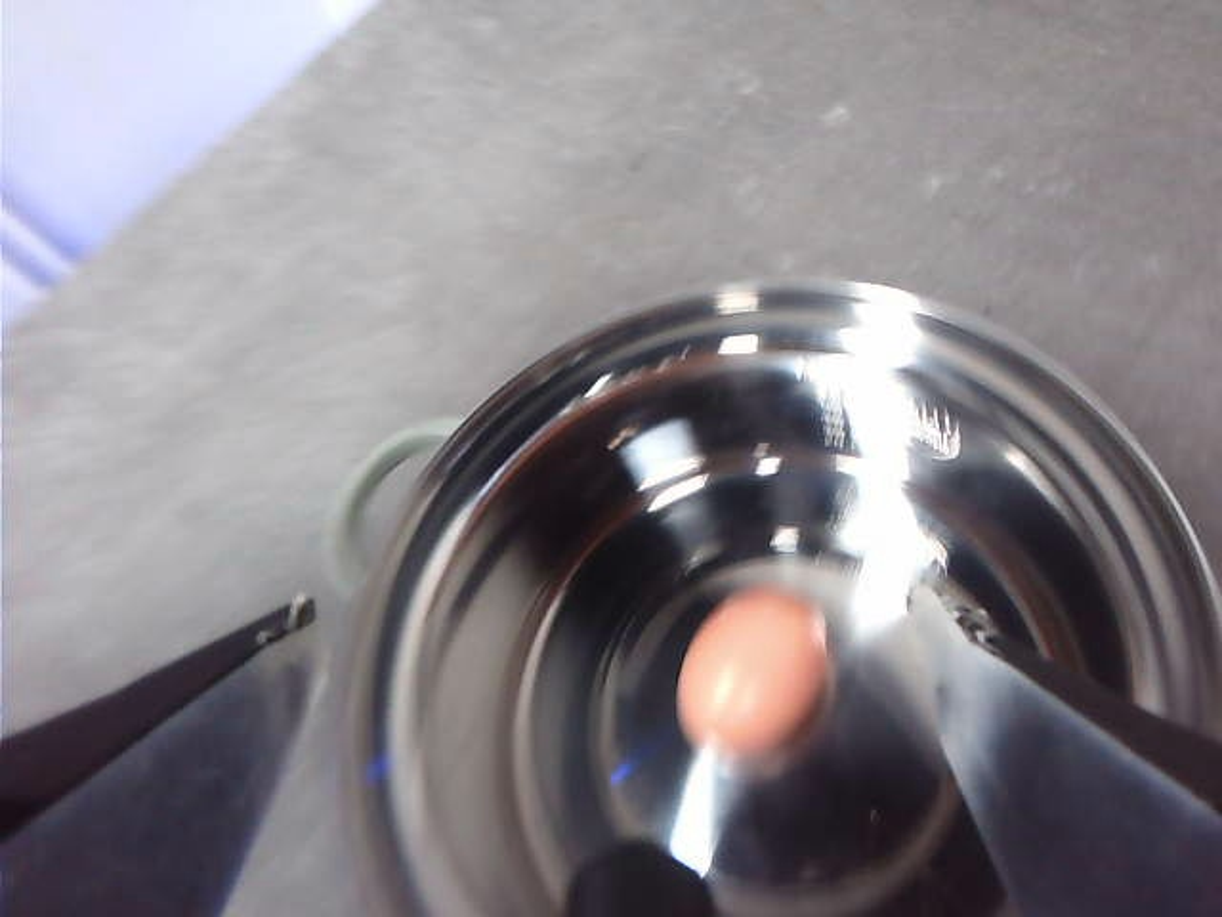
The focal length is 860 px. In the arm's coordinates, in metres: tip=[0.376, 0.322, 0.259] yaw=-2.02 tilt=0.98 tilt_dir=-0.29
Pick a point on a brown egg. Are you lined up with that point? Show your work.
Brown egg: pixel (753, 677)
Going straight down, the gripper lands at: (753, 844)
Error right in the image ≈ 0.009 m
Error up in the image ≈ 0.040 m
Image right, in the arm's axes = (cos(yaw), sin(yaw)) = (cos(-2.02), sin(-2.02)) = (-0.434, -0.901)
Image up, in the arm's axes = (-sin(yaw), cos(yaw)) = (0.901, -0.434)
Move = error right × image right + error up × image up = 0.009 × (-0.434, -0.901) + 0.040 × (0.901, -0.434) = (0.032, -0.025) m
Goal = tip + move = (0.376, 0.322) + (0.032, -0.025) = (0.408, 0.297) m
Length of the move = √(0.032² + (-0.025)²) = 0.041 m
Lined up (within 0.02 m)? 0.041 ≥ 0.02, so no
